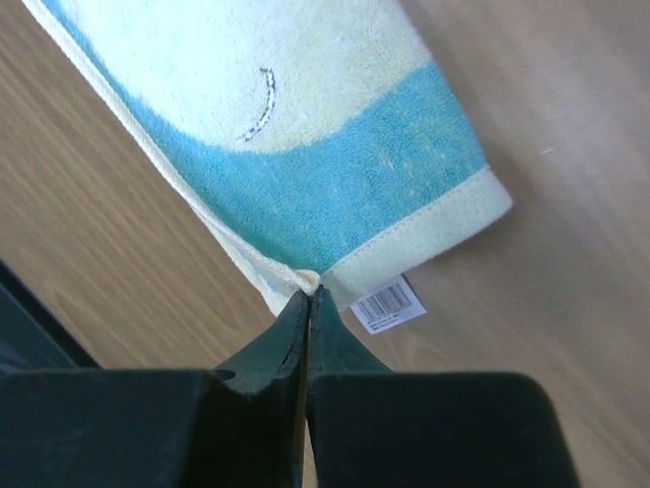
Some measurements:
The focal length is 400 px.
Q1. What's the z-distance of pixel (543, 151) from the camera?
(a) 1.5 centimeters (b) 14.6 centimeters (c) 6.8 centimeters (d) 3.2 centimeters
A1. (b)

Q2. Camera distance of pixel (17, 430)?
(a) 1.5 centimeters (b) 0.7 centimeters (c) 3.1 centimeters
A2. (c)

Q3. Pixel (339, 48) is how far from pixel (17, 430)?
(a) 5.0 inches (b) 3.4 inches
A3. (a)

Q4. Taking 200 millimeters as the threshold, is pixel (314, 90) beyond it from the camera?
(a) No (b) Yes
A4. (a)

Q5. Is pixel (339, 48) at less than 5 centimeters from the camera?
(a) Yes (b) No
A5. (b)

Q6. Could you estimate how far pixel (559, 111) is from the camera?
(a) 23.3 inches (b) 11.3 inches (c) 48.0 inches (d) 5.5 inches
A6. (d)

